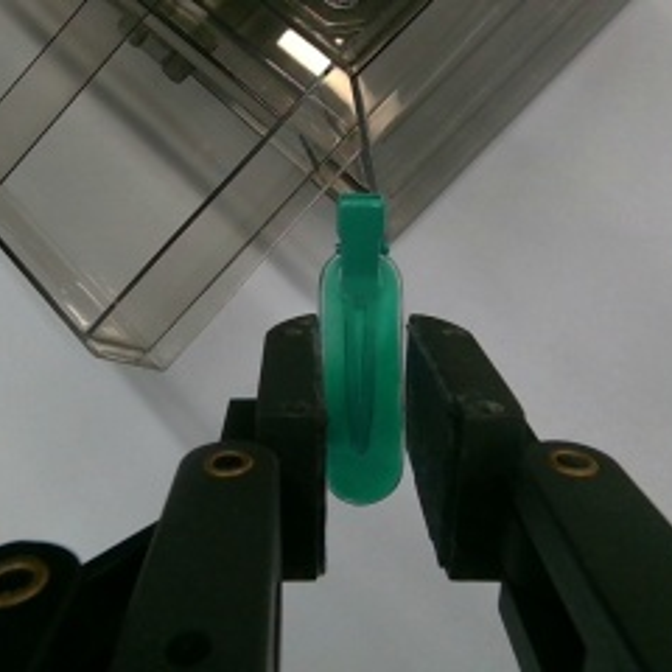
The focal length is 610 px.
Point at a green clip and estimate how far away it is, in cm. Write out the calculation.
Position in the image: (362, 379)
Edges: (358, 194), (365, 505)
Apparent size = √((365 - 358)² + (505 - 194)²) = 311 px
True size ≈ 4.9 cm
Depth = focal length × true size / apparent size = 610 × 4.9 / 311 = 9.6 cm
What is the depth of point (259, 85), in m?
0.238
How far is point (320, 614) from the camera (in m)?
0.199
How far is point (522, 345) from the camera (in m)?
0.203
